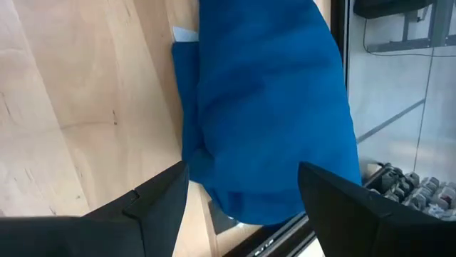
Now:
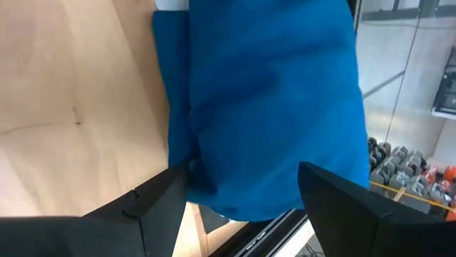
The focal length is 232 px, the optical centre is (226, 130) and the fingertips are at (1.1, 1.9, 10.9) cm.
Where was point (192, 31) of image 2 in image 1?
[201, 55]
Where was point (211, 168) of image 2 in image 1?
[214, 154]
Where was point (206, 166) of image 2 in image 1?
[210, 154]
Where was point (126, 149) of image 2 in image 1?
[149, 147]
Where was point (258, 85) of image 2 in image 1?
[251, 90]
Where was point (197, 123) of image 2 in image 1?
[203, 118]
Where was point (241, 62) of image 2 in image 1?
[237, 74]
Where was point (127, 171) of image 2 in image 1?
[149, 163]
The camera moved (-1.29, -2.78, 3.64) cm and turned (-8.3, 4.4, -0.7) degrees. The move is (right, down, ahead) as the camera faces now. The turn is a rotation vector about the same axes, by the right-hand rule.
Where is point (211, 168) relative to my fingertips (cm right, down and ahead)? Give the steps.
Match in image 1: (214, 154)
Lens distortion: small
Without the rotation = (214, 154) rotated by (8.3, -4.4, 0.7) degrees = (196, 120)
Parallax in y = 120 - 168 = -48 px
Pixels from centre = 120 - 130 = -10 px
Depth = (focal length × move down - pixels from centre × move ahead) / parallax = (232 × (-2.78) - (-10) × 3.64) / (-48) = (-644.96 - (-36.4)) / (-48) = -608.56 / (-48) = 12.7 cm
Right of the camera = (x - centre x) × depth / focal length = (211 - 226) × 12.7 / 232 = -0.8 cm
Down from the camera = (y - centre y) × depth / focal length = (168 - 130) × 12.7 / 232 = 2.1 cm
From the fingertips = (right, down, depth) - fingertips = (-0.8, 2.1, 12.7) - (1.1, 1.9, 10.9) = (-1.9, 0.2, 1.8) cm
Would closing now pinch that exact spot? no
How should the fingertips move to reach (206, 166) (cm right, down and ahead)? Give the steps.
Match in image 1: (210, 154)
Lens distortion: small
Without the rotation = (210, 154) rotated by (8.3, -4.4, 0.7) degrees = (192, 120)
Parallax in y = 120 - 166 = -46 px
Pixels from centre = 120 - 130 = -10 px
Depth = (focal length × move down - pixels from centre × move ahead) / parallax = (232 × (-2.78) - (-10) × 3.64) / (-46) = (-644.96 - (-36.4)) / (-46) = -608.56 / (-46) = 13.2 cm
Right of the camera = (x - centre x) × depth / focal length = (206 - 226) × 13.2 / 232 = -1.1 cm
Down from the camera = (y - centre y) × depth / focal length = (166 - 130) × 13.2 / 232 = 2.0 cm
From the fingertips = (right, down, depth) - fingertips = (-1.1, 2.0, 13.2) - (1.1, 1.9, 10.9) = (-2.2, 0.1, 2.3) cm
Would closing now pinch that exact spot? no
